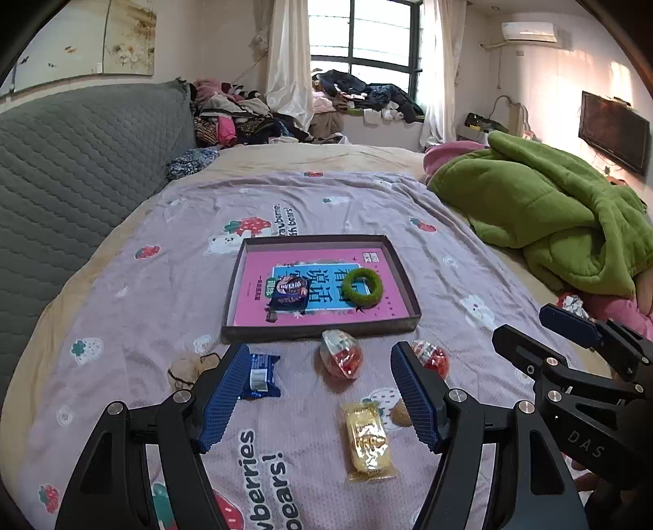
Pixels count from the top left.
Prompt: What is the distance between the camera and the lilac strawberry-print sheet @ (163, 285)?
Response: Looks like 42.3 centimetres.

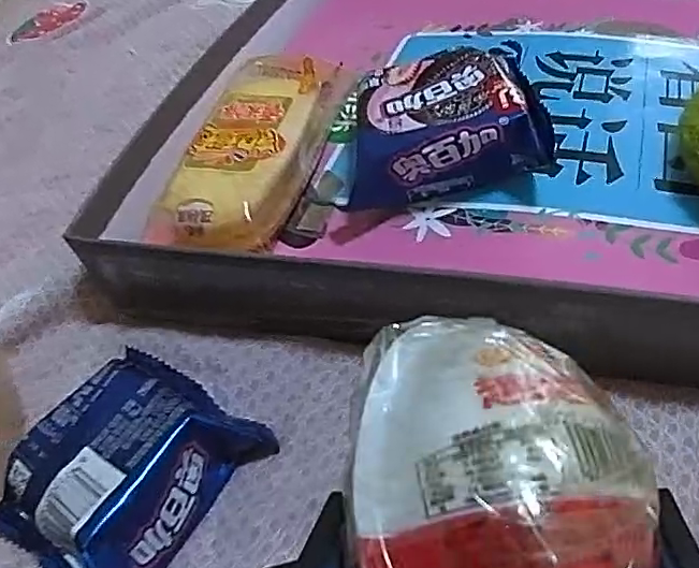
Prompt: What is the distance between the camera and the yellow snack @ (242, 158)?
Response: Looks like 20.9 centimetres.

